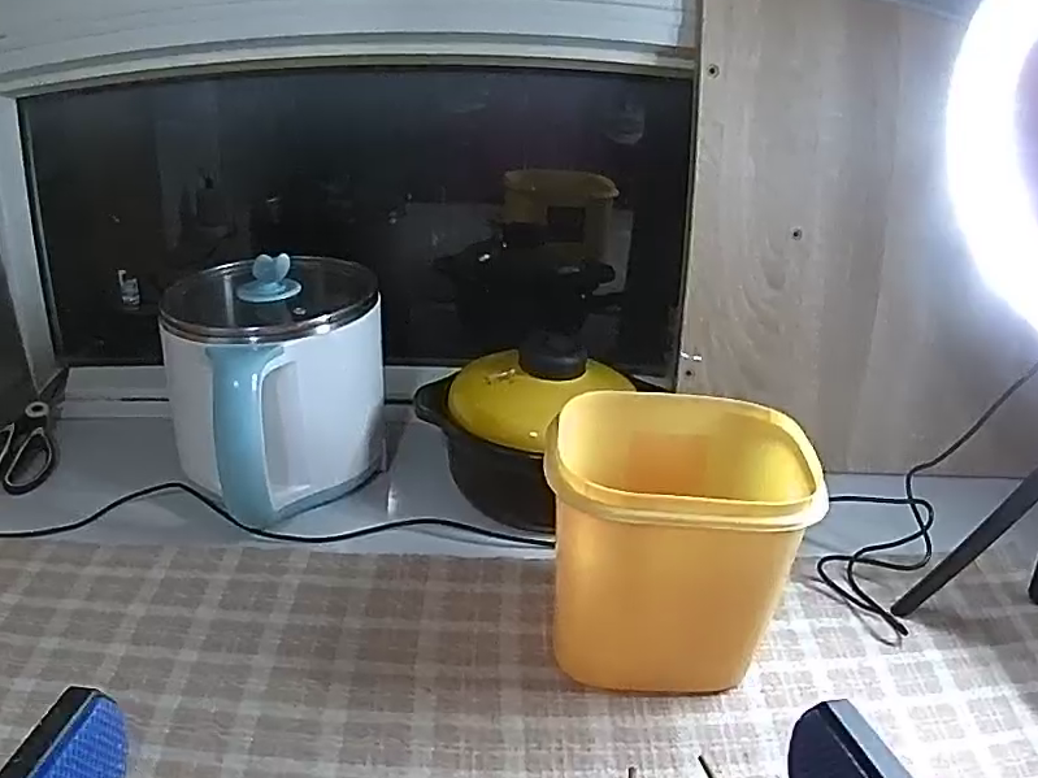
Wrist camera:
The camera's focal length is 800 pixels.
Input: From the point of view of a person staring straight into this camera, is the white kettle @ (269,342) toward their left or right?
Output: right
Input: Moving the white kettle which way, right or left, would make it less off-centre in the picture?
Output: right
